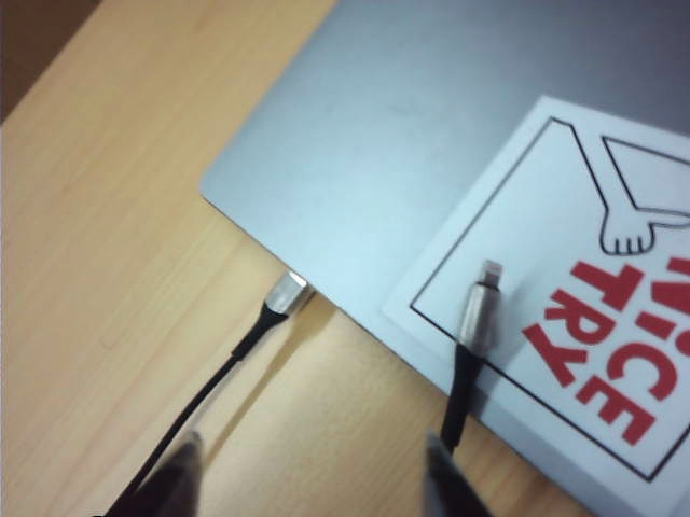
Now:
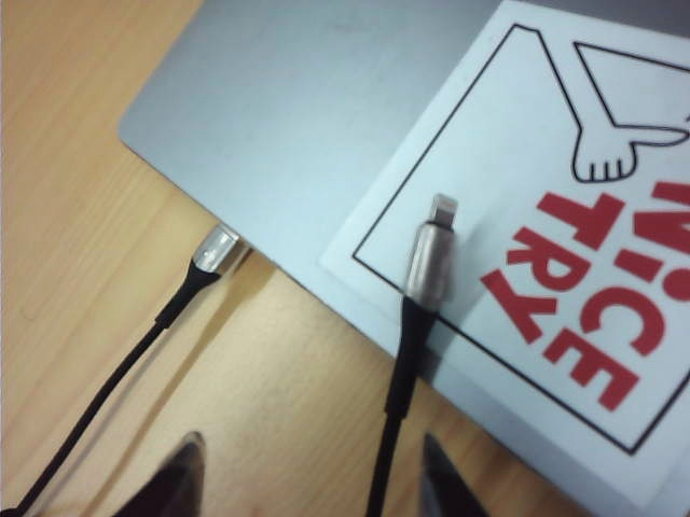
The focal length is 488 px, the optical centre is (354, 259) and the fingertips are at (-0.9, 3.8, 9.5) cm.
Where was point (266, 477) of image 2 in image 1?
[327, 495]
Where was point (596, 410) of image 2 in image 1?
[620, 444]
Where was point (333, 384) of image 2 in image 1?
[387, 415]
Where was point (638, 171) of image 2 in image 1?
[656, 247]
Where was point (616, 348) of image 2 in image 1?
[636, 393]
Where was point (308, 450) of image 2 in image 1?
[366, 473]
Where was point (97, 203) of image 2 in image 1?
[174, 245]
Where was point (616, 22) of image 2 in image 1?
[638, 121]
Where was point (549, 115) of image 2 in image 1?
[580, 197]
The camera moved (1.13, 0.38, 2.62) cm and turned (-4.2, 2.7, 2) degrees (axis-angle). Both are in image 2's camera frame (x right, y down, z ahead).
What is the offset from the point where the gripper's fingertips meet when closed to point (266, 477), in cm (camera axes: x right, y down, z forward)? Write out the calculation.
Same point in image 1: (327, 495)
Lens distortion: small
With the camera's turn undone = (327, 495) rotated by (4.2, -2.7, -2) degrees = (313, 454)
Disparity in x = 313 - 266 = 47 px
Pixels from centre = 313 - 354 = -41 px
Depth = (focal length * move right - pixels from centre * move ahead) / disparity = (488 * 1.13 - (-41) * 2.62) / 47 = (551.44 - (-107.42)) / 47 = 658.86 / 47 = 14.0 cm
Right of the camera = (x - centre x) * depth / focal length = (266 - 354) * 14.0 / 488 = -2.5 cm
Down from the camera = (y - centre y) * depth / focal length = (477 - 259) * 14.0 / 488 = 6.3 cm
Offset = (right, down, depth) - fingertips = (-2.5, 6.3, 14.0) - (-0.9, 3.8, 9.5) = (-1.6, 2.5, 4.5) cm
Between the fingers? no
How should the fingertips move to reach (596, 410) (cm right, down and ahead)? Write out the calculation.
Same point in image 1: (620, 444)
Lens distortion: small
With the camera's turn undone = (620, 444) rotated by (4.2, -2.7, -2) degrees = (590, 392)
Disparity in y = 392 - 410 = -18 px
Pixels from centre = 392 - 259 = 133 px
Depth = (focal length * move down - pixels from centre * move ahead) / disparity = (488 * 0.38 - 133 * 2.62) / (-18) = (185.44 - 348.46) / (-18) = -163.02 / (-18) = 9.1 cm
Right of the camera = (x - centre x) * depth / focal length = (596 - 354) * 9.1 / 488 = 4.5 cm
Down from the camera = (y - centre y) * depth / focal length = (410 - 259) * 9.1 / 488 = 2.8 cm
Offset = (right, down, depth) - fingertips = (4.5, 2.8, 9.1) - (-0.9, 3.8, 9.5) = (5.4, -1.0, -0.4) cm
Between the fingers? no
